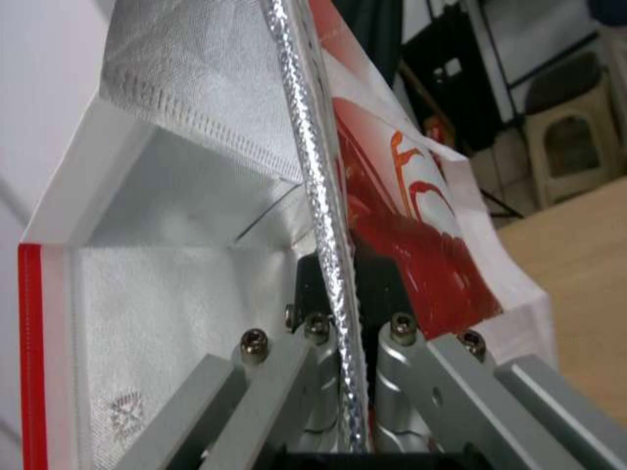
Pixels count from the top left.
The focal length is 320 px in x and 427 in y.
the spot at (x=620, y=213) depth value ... 21.0 inches
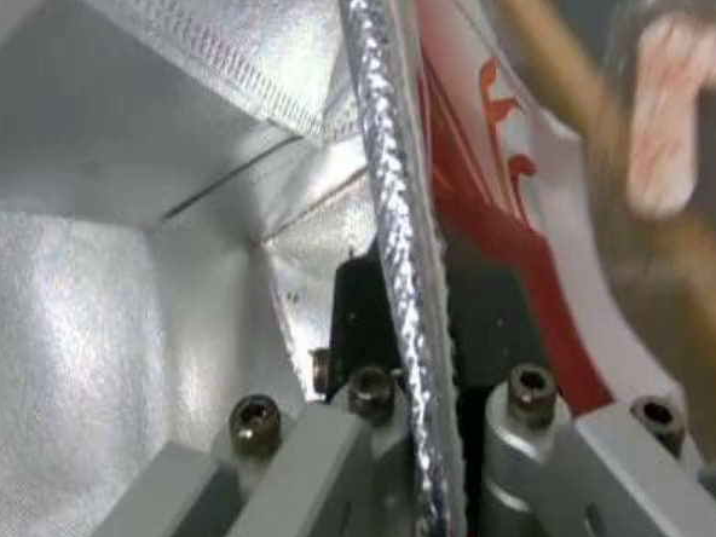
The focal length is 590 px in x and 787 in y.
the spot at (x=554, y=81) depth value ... 16.2 inches
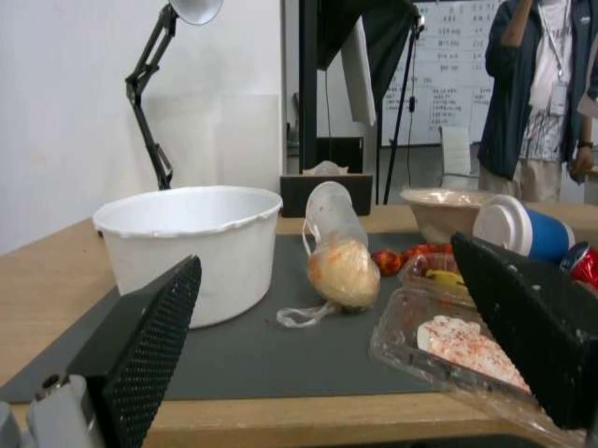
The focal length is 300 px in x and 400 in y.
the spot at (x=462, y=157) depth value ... 90.0 inches
